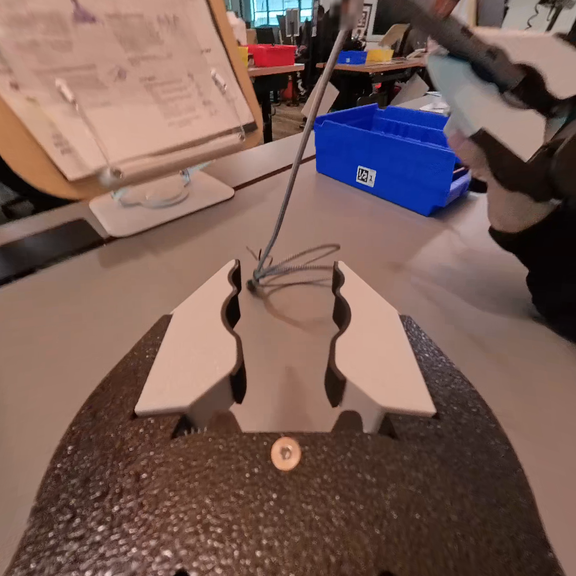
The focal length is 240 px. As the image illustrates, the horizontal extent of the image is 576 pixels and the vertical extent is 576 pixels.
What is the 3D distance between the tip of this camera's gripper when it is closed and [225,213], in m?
0.31

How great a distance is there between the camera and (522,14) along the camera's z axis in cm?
333.3

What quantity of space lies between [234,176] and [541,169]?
49.2 centimetres

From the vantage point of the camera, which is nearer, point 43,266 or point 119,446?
point 119,446

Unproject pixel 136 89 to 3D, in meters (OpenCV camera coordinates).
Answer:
(-0.183, -0.239, 0.292)

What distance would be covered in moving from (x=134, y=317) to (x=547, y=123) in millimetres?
400

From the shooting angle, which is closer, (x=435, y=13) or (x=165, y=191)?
(x=435, y=13)

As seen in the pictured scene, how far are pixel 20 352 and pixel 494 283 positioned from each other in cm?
52.5

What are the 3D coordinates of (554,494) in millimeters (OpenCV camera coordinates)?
(179, 139, 162)

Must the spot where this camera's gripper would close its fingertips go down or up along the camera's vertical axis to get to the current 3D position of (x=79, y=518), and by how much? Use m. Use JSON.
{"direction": "down", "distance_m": 0.057}

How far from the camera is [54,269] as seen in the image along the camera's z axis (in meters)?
0.32

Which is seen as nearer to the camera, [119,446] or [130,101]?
[119,446]

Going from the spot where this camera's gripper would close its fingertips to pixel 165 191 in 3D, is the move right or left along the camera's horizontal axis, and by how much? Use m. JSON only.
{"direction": "left", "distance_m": 0.230}

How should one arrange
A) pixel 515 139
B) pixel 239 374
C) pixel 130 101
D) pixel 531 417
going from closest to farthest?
pixel 239 374
pixel 515 139
pixel 531 417
pixel 130 101

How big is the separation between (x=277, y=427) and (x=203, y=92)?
0.43 m

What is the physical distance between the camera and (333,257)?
0.34 meters

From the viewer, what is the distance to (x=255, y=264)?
327 mm

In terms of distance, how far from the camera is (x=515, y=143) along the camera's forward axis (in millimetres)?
168

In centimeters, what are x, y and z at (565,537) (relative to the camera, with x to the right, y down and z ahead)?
(17.0, 15.3, 14.8)

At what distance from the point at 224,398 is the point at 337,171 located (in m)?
0.52

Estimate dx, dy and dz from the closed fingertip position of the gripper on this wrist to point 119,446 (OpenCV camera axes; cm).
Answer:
(-3.8, 5.0, -9.8)

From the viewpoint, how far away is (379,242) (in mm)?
359

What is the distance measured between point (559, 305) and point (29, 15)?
581 mm

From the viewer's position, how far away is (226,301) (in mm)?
100

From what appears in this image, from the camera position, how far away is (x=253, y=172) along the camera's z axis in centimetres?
54.5

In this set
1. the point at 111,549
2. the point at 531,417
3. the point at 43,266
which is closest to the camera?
the point at 111,549

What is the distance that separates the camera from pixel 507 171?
6.83 inches
